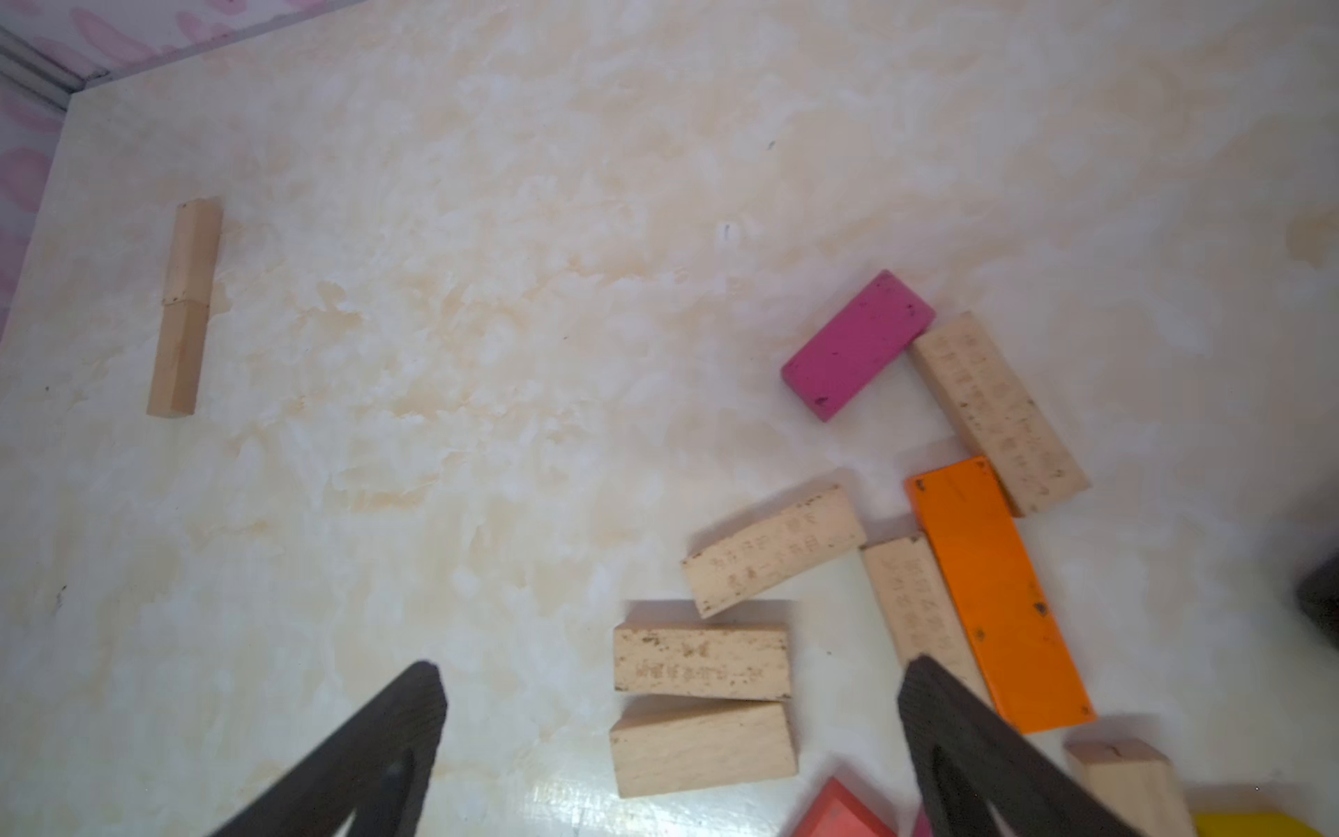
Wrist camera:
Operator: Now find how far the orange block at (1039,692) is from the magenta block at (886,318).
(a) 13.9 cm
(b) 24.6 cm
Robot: a
